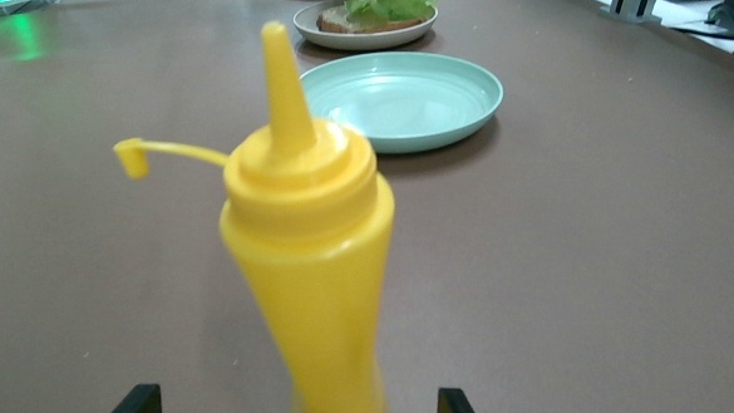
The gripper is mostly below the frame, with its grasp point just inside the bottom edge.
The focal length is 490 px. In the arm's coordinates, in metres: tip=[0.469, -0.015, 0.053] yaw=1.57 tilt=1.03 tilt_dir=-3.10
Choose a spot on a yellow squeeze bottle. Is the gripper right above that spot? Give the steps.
Yellow squeeze bottle: at (308, 283)
Where the gripper would land: (303, 398)
Gap right in the picture ≈ 0.008 m
Gap up in the picture ≈ -0.003 m
Picture right, in the arm's axes = (cos(yaw), sin(yaw)) = (cos(1.57), sin(1.57)) = (0.001, 1.000)
Picture up, in the arm's axes = (-sin(yaw), cos(yaw)) = (-1.000, 0.001)
Move = gap right × picture right + gap up × picture up = 0.008 × (0.001, 1.000) + (-0.003) × (-1.000, 0.001) = (0.003, 0.008) m
New position = tip + move = (0.469, -0.015) + (0.003, 0.008) = (0.472, -0.007) m
Length of the move = √(0.003² + 0.008²) = 0.009 m
Lined up (within 0.02 m)? 0.009 < 0.02, so yes
